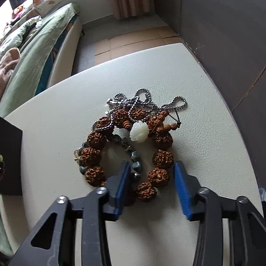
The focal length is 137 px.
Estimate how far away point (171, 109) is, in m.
0.147
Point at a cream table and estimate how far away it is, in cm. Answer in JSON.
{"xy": [61, 122], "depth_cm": 15.7}
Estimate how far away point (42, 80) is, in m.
0.401
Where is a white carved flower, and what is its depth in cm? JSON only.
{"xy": [138, 131], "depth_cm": 11.7}
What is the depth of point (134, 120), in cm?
12.5
